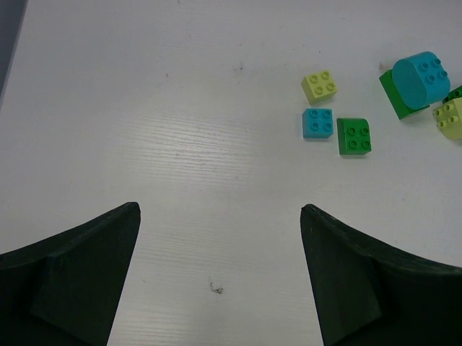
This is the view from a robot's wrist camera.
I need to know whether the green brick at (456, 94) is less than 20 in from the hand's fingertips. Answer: Yes
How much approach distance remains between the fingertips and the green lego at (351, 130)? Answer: Looks like 17.7 cm.
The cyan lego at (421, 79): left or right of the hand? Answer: The answer is right.
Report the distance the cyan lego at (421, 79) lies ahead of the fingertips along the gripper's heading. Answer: 20.2 cm in the pointing direction.
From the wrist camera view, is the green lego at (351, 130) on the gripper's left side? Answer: No
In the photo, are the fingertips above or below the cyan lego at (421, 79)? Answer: The fingertips appear below the cyan lego at (421, 79) in the photo.
